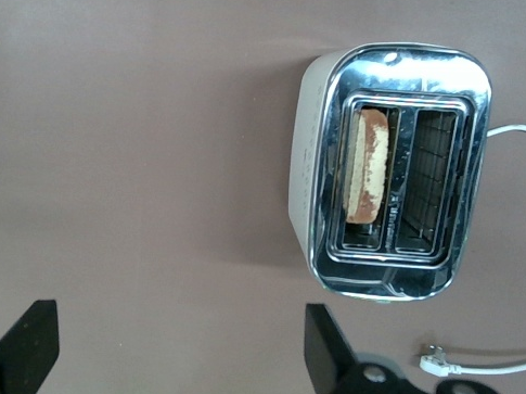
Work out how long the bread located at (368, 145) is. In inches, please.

4.1in

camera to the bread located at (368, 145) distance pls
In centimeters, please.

35.6cm

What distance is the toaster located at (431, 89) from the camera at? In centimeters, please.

37.2cm

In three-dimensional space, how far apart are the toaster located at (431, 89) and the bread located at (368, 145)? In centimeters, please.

8.2cm

